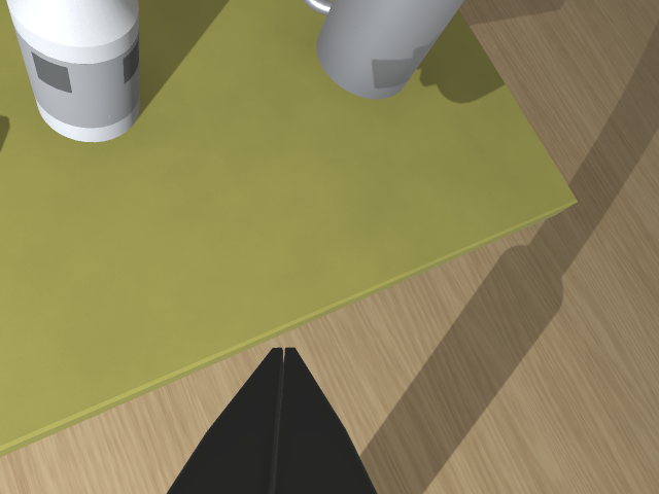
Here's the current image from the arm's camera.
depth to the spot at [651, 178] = 144.4 cm
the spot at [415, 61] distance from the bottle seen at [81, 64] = 21.6 cm
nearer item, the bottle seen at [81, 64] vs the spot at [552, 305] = the bottle seen at [81, 64]
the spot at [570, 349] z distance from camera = 113.8 cm
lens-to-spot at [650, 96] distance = 158.8 cm
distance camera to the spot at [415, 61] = 36.1 cm
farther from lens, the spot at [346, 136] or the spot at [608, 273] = the spot at [608, 273]
